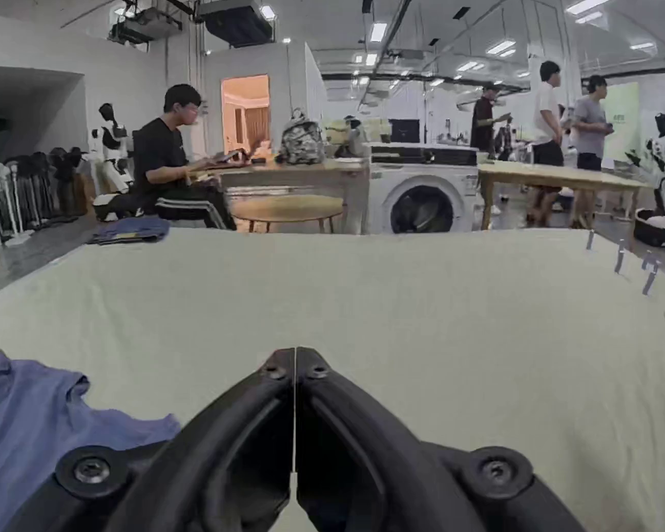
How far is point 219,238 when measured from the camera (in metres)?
0.92

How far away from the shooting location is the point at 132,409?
11.71 inches

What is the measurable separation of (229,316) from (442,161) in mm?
1278

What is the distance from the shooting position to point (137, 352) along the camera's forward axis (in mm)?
394

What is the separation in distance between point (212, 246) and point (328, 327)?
51.3 centimetres

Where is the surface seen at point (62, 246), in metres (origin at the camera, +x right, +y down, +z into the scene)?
(-2.860, -0.090, 2.206)

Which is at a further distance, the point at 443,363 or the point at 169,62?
the point at 169,62

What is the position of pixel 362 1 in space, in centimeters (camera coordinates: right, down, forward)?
(117.5, -724.8, 583.6)

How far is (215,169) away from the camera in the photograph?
58.27 inches

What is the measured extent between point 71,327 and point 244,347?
0.35 metres

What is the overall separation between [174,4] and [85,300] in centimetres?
584.8

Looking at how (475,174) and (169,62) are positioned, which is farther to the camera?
(169,62)

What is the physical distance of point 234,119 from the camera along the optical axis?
5938 millimetres

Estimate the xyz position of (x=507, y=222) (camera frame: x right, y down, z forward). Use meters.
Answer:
(2.217, -0.463, 3.270)

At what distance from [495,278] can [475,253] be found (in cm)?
16.5

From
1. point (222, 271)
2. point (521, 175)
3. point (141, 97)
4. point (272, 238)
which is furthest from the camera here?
point (141, 97)

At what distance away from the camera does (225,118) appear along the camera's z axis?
226.80 inches

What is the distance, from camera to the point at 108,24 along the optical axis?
9.937 feet

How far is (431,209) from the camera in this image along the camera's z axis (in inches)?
60.22

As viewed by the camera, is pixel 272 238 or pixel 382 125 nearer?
pixel 272 238

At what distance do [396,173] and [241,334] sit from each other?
117.1 centimetres

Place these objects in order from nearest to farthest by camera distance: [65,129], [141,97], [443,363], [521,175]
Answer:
[443,363] → [521,175] → [65,129] → [141,97]

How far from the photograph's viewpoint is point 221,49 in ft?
16.44
